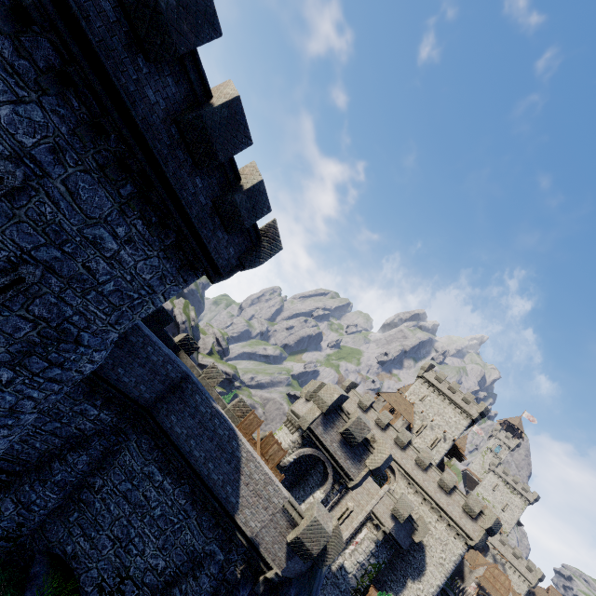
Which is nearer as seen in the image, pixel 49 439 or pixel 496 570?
pixel 49 439

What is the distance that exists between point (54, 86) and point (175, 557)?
19.0 metres

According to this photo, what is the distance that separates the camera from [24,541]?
13.6m

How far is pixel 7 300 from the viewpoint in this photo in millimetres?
7926

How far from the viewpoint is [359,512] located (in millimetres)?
30344

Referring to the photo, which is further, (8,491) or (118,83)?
(8,491)

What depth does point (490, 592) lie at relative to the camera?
55.2 metres

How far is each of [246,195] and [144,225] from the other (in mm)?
3305

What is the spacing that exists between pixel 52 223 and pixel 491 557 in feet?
332

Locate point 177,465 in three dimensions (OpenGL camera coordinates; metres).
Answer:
(-6.22, -8.62, -15.38)

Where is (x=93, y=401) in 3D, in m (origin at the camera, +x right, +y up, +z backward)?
(-9.54, -4.85, -13.91)

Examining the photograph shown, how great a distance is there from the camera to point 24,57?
582 centimetres

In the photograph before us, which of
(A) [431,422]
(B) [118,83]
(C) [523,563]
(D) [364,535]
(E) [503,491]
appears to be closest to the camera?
(B) [118,83]

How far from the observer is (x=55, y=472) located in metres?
13.4

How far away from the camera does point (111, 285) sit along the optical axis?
959cm

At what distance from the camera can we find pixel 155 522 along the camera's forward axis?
48.1 feet

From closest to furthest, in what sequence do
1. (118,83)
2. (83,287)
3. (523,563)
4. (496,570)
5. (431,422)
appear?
(118,83) < (83,287) < (431,422) < (496,570) < (523,563)

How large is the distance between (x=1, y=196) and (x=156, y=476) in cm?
1411

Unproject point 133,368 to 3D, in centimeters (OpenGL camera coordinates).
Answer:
(-767, -328, -1391)

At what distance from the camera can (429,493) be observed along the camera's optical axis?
33.3 metres

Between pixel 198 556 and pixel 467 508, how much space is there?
30174 mm

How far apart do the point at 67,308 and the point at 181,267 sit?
142 inches

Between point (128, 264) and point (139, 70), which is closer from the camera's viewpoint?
point (139, 70)
